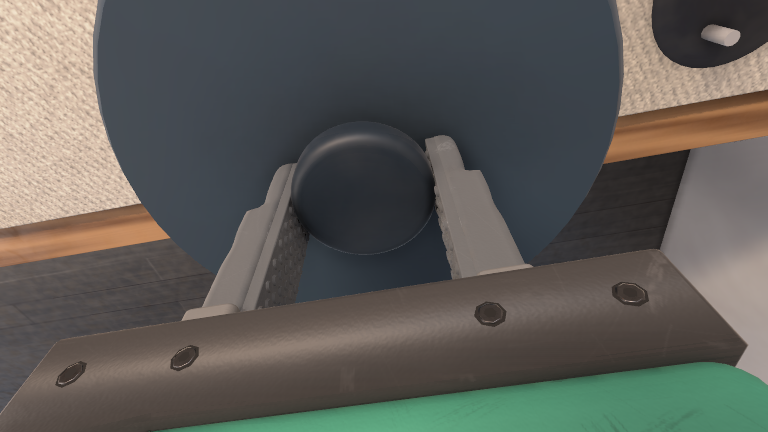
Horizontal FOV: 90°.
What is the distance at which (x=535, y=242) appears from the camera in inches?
6.91

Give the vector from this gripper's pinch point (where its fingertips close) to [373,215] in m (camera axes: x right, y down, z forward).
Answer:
(0.003, 0.017, -0.024)

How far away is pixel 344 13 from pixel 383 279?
0.116m

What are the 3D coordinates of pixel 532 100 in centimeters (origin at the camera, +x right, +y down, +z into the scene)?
(5.3, -4.1, 13.6)

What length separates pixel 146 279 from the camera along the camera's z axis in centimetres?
172.7

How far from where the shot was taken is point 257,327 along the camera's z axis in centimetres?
6.6

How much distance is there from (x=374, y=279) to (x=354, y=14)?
0.115 metres

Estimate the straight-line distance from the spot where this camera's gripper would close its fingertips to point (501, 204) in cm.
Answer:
5.9

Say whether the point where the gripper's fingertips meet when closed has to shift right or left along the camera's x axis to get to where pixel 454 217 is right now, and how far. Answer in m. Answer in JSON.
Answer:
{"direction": "right", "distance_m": 0.025}

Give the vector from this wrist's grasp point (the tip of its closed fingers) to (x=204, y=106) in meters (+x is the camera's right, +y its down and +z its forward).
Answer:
(-0.057, -0.021, -0.017)

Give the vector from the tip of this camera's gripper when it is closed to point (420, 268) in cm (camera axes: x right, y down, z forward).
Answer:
(2.4, 4.2, 3.1)

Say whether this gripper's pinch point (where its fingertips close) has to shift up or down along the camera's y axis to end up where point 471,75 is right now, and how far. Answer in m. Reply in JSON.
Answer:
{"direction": "up", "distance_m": 0.031}

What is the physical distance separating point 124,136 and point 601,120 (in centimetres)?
17.5

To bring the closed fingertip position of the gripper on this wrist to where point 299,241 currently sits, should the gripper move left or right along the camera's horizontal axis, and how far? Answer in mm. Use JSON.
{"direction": "left", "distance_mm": 22}

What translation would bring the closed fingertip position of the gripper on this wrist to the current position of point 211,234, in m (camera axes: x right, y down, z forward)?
(-0.069, 0.025, 0.016)

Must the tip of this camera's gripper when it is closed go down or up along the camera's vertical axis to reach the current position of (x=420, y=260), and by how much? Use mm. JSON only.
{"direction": "down", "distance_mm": 38}

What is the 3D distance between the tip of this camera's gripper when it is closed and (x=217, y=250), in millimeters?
79

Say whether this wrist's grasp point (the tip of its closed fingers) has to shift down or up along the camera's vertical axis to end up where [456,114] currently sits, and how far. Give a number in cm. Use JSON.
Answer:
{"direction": "up", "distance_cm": 1.9}

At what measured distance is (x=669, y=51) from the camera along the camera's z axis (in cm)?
45.8

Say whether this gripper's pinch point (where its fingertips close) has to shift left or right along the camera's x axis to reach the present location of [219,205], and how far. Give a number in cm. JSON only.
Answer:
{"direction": "left", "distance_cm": 6.2}
